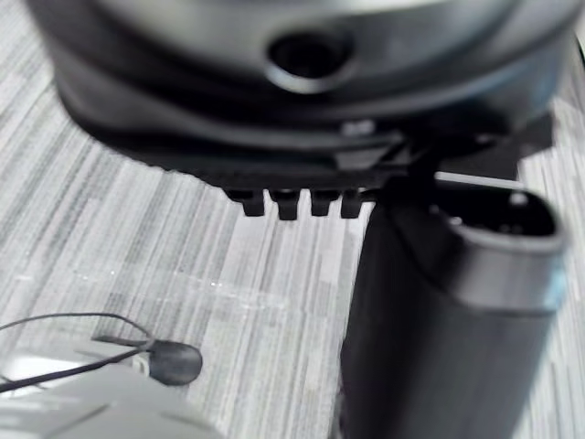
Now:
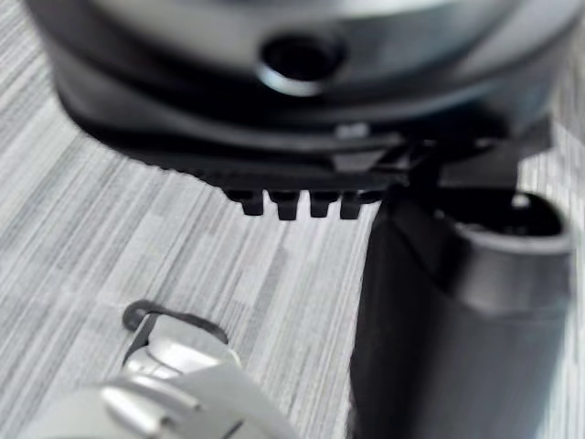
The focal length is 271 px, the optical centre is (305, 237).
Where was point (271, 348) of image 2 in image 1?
hidden
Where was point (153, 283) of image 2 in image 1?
[250, 274]
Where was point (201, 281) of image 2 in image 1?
[288, 268]
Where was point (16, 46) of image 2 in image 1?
hidden
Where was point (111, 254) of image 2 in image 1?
[215, 253]
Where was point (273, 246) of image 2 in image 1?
[341, 233]
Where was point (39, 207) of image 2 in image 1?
[152, 219]
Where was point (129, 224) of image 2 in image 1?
[224, 226]
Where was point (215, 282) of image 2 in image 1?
[299, 268]
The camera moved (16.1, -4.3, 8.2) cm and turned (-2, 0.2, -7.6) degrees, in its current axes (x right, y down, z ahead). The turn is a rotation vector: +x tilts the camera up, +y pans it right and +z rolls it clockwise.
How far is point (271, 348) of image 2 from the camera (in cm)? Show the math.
Match in image 1: hidden, so can't triangulate
Estimated depth ≈ 57.0 cm
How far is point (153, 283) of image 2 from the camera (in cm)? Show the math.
Match in image 1: (250, 274)
Lens distortion: small
Corrected for the turn = (250, 274) rotated by (2, -0.2, 7.6) degrees = (245, 257)
Parallax in x = 245 - 153 = 92 px
Pixels from centre = 245 - 305 = -60 px
Depth = (focal length · move right - pixels from centre · move ahead) / parallax = (271 · 16.1 - (-60) · 8.2) / 92 = (4363.1 - (-492)) / 92 = 4855.1 / 92 = 52.8 cm
